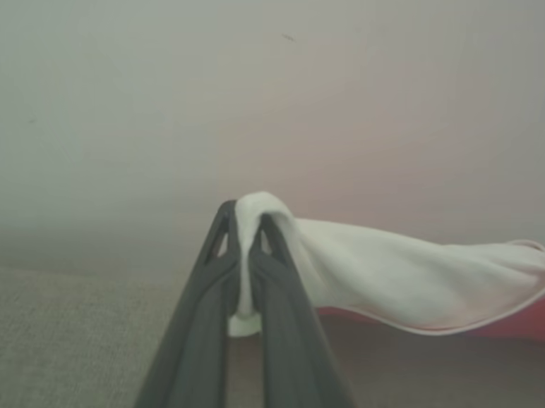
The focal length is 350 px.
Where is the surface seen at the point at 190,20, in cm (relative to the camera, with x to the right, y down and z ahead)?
(-6.7, -15.2, 27.5)

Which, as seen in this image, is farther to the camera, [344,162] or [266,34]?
[344,162]

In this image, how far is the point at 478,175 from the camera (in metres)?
0.370

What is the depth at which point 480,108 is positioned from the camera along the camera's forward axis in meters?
0.327

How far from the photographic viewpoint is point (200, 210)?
38.6 centimetres

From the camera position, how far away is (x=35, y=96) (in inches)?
12.06

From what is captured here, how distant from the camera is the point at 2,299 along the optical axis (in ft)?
0.693

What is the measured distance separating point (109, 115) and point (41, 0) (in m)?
0.106

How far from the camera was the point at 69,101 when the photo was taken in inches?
12.23

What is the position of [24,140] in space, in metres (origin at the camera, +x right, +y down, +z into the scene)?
(-0.249, -0.063, 0.332)

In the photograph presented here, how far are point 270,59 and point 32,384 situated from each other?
27.8 centimetres

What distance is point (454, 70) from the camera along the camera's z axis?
1.002ft

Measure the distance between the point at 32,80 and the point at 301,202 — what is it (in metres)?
0.286

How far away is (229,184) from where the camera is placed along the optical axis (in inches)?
14.47

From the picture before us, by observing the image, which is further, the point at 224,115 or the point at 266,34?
the point at 224,115

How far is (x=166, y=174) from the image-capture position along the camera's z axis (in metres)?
0.358

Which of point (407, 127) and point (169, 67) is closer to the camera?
point (169, 67)

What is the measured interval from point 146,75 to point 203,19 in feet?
0.234

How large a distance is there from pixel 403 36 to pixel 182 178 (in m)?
0.247

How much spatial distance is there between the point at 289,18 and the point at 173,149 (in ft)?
0.533

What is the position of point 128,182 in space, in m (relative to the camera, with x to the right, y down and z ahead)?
(-0.154, -0.023, 0.363)
